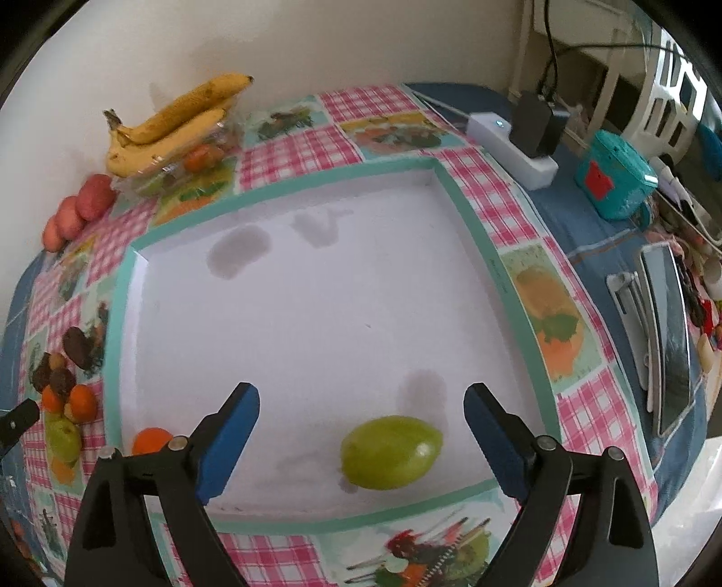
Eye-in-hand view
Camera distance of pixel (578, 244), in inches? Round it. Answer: About 8 inches from the camera.
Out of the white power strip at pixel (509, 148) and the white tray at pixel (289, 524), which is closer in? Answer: The white tray is in front.
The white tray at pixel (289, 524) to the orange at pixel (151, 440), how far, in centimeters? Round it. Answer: The distance is about 10 centimeters.
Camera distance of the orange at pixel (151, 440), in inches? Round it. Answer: About 5 inches.
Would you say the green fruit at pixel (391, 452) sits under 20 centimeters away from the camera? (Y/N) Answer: Y
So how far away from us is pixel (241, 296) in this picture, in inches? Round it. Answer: Looks like 7 inches.
